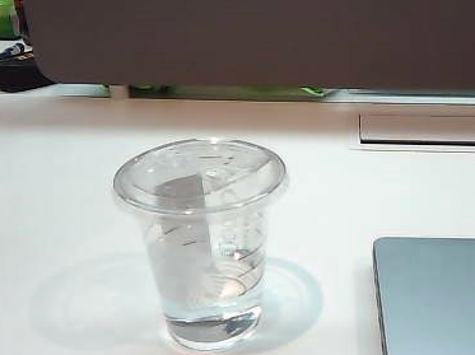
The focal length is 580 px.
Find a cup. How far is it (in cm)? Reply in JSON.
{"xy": [200, 195], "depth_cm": 31.4}
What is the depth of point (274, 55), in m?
0.716
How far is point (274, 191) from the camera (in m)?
0.309
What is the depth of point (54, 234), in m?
0.456
